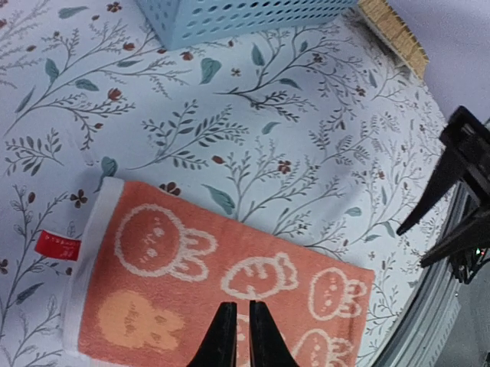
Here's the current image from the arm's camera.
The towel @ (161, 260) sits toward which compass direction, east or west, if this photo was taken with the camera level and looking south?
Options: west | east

east

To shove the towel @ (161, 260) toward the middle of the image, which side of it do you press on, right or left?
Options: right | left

left

